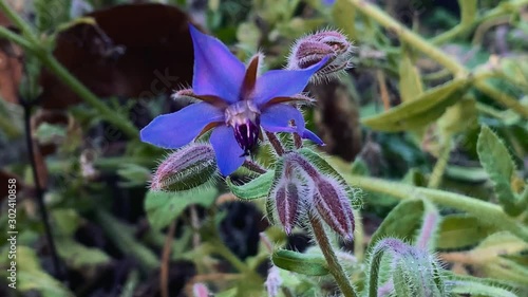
sensor-to-borage flower @ (233, 104) distance: 13 centimetres
sensor-to-blue petal @ (181, 125) distance: 13 centimetres
sensor-to-green leaf @ (419, 109) distance: 20 centimetres
the blue petal @ (181, 125) measured length: 1 centimetre
